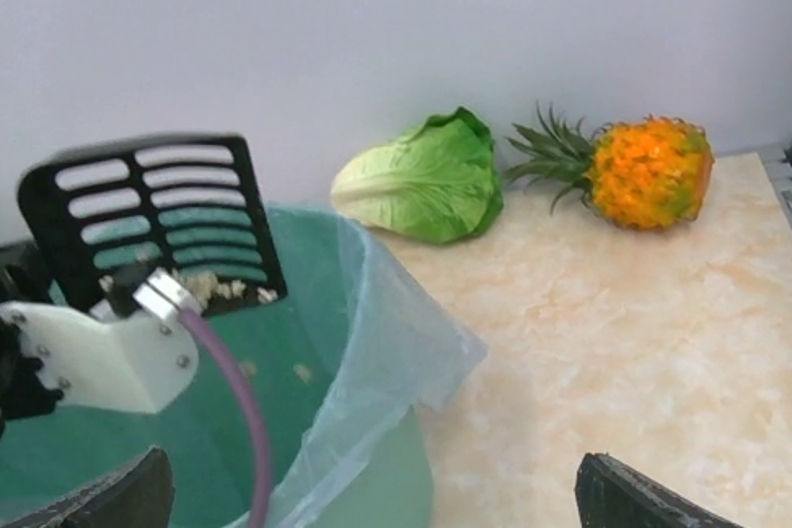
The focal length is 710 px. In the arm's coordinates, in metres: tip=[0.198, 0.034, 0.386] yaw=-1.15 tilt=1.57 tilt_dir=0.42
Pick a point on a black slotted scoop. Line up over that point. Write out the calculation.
Black slotted scoop: at (149, 201)
Spot straight below the gripper: below the image
Offset right in the image ≈ -0.130 m
Offset up in the image ≈ 0.205 m
Image right, in the arm's axes = (cos(yaw), sin(yaw)) = (cos(-1.15), sin(-1.15)) = (0.408, -0.913)
Image up, in the arm's axes = (-sin(yaw), cos(yaw)) = (0.913, 0.408)
Move = offset right × image right + offset up × image up = -0.130 × (0.408, -0.913) + 0.205 × (0.913, 0.408) = (0.134, 0.202) m
New position = tip + move = (0.198, 0.034) + (0.134, 0.202) = (0.332, 0.236) m
Length of the move = √(0.134² + 0.202²) = 0.242 m
Lined up before the move (within 0.02 m)? 0.242 ≥ 0.02, so no
